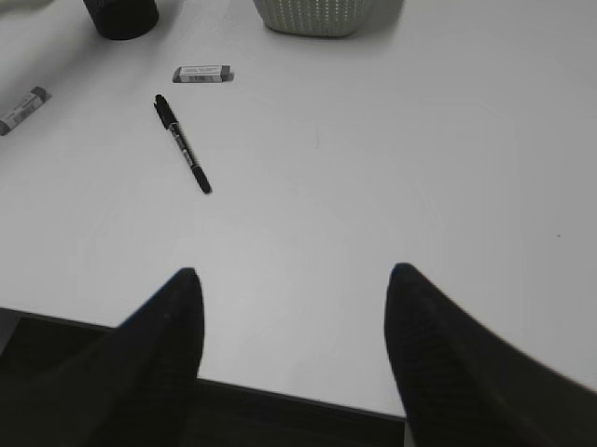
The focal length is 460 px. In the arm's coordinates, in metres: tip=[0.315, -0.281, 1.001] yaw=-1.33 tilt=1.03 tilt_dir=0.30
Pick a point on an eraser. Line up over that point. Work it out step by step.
Eraser: at (206, 74)
Going straight down, the gripper lands at: (324, 433)
Error right in the image ≈ -0.109 m
Error up in the image ≈ 0.349 m
Image right, in the arm's axes = (cos(yaw), sin(yaw)) = (cos(-1.33), sin(-1.33)) = (0.238, -0.971)
Image up, in the arm's axes = (-sin(yaw), cos(yaw)) = (0.971, 0.238)
Move = error right * image right + error up * image up = -0.109 * (0.238, -0.971) + 0.349 * (0.971, 0.238) = (0.313, 0.189) m
New position = tip + move = (0.315, -0.281) + (0.313, 0.189) = (0.628, -0.092) m
Length of the move = sqrt(0.313^2 + 0.189^2) = 0.366 m
Lined up before the move (within 0.02 m)? 0.366 >= 0.02, so no
